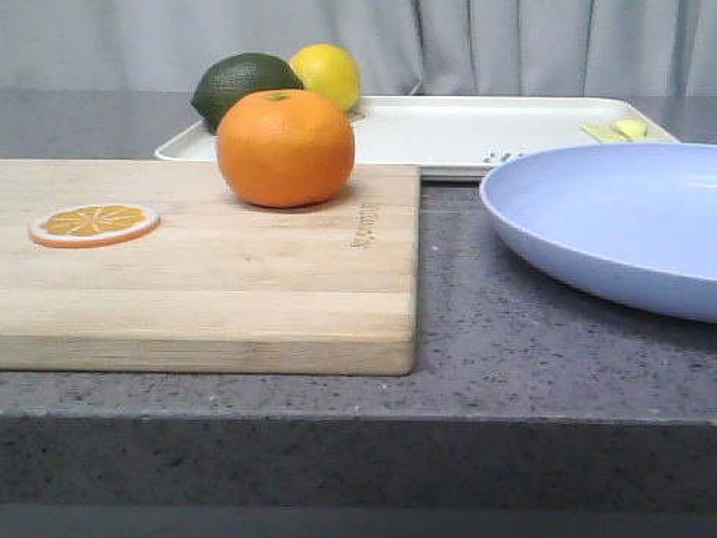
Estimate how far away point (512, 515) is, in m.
0.282
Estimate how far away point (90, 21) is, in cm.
80.2
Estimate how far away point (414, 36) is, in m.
0.800
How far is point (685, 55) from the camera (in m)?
0.832
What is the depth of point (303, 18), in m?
0.795
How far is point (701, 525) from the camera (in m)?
0.283
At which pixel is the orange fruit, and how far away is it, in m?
(278, 148), 0.362 m
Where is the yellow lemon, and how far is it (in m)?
(324, 70), 0.639 m
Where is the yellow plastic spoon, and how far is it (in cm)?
(631, 129), 60.2 cm
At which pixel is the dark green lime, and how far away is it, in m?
(231, 79), 0.584 m
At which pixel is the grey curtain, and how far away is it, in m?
(414, 19), 0.798 m
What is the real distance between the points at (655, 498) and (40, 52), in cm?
83.0
